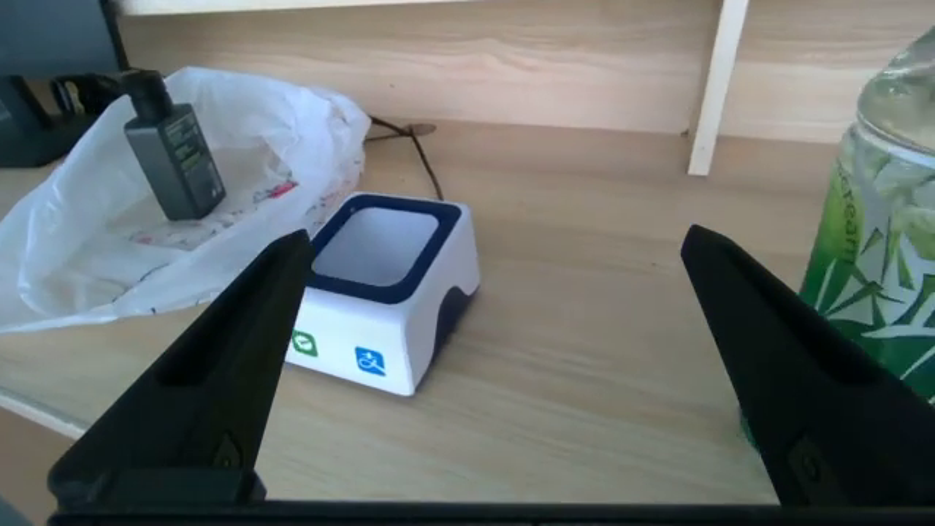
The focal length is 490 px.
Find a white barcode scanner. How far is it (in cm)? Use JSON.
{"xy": [383, 297], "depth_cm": 26.7}
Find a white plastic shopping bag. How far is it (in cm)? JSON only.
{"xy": [88, 233], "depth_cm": 42.8}
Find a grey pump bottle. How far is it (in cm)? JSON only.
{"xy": [173, 146], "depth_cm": 44.7}
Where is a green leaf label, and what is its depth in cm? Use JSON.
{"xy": [877, 250], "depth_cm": 14.9}
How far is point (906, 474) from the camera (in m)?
0.063
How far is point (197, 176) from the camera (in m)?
0.479
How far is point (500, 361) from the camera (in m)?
0.300
